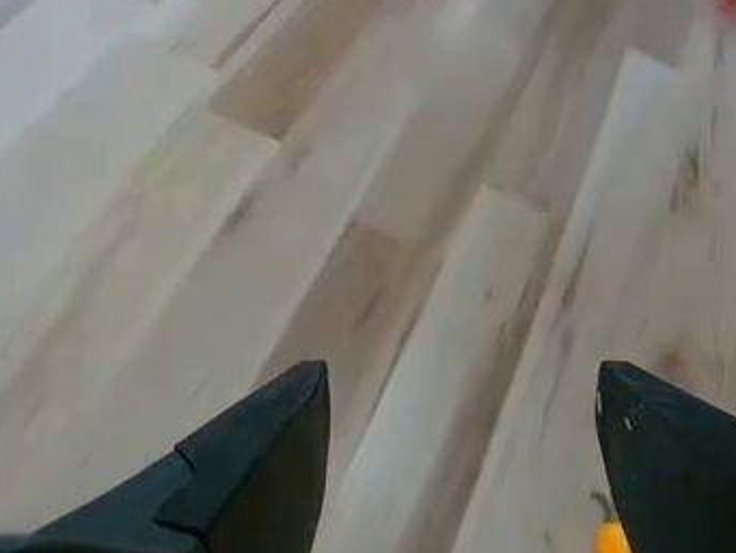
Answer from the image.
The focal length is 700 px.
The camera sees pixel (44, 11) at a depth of 32.7cm.
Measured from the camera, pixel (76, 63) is 31.6cm away.
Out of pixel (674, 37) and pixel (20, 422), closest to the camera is pixel (20, 422).
